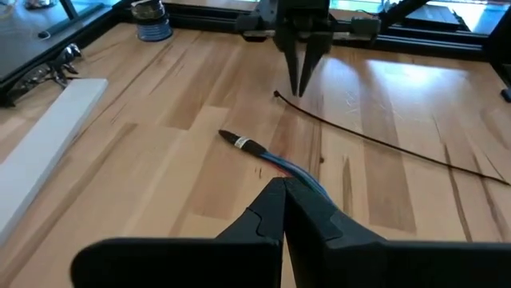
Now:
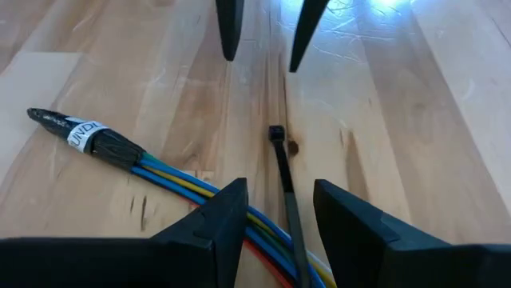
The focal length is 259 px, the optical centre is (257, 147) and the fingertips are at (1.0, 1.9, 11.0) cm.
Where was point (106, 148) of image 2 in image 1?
[249, 147]
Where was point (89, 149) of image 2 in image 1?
[243, 147]
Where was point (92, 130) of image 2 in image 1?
[245, 140]
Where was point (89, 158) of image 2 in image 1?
[239, 151]
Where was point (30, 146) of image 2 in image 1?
[213, 144]
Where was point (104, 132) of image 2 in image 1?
[249, 141]
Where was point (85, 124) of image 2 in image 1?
[241, 138]
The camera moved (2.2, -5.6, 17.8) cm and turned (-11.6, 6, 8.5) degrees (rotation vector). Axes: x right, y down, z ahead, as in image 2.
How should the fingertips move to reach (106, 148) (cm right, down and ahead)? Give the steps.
Same point in image 1: (249, 147)
Lens distortion: small
With the camera's turn undone = (249, 147) rotated by (11.6, -6, -8.5) degrees = (217, 97)
Disparity in x = 217 − 106 = 111 px
Pixels from centre = 217 − 257 = -40 px
Depth = (focal length × move right − pixels from centre × move ahead) / disparity = (259 × 2.2 − (-40) × 17.8) / 111 = (569.8 − (-712)) / 111 = 1281.8 / 111 = 11.5 cm
Right of the camera = (x − centre x) × depth / focal length = (106 − 257) × 11.5 / 259 = -6.7 cm
Down from the camera = (y − centre y) × depth / focal length = (148 − 147) × 11.5 / 259 = 0.0 cm
Offset = (right, down, depth) − fingertips = (-6.7, 0.0, 11.5) − (1.0, 1.9, 11.0) = (-7.7, -1.9, 0.5) cm
If I closed now, would that point be between the fingertips? no
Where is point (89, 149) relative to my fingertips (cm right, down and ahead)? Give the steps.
Same point in image 1: (243, 147)
Lens distortion: small
With the camera's turn undone = (243, 147) rotated by (11.6, -6, -8.5) degrees = (211, 98)
Disparity in x = 211 − 89 = 122 px
Pixels from centre = 211 − 257 = -46 px
Depth = (focal length × move right − pixels from centre × move ahead) / disparity = (259 × 2.2 − (-46) × 17.8) / 122 = (569.8 − (-818.8)) / 122 = 1388.6 / 122 = 11.4 cm
Right of the camera = (x − centre x) × depth / focal length = (89 − 257) × 11.4 / 259 = -7.4 cm
Down from the camera = (y − centre y) × depth / focal length = (149 − 147) × 11.4 / 259 = 0.1 cm
Offset = (right, down, depth) − fingertips = (-7.4, 0.1, 11.4) − (1.0, 1.9, 11.0) = (-8.4, -1.8, 0.4) cm
If I closed now, would that point be between the fingertips? no
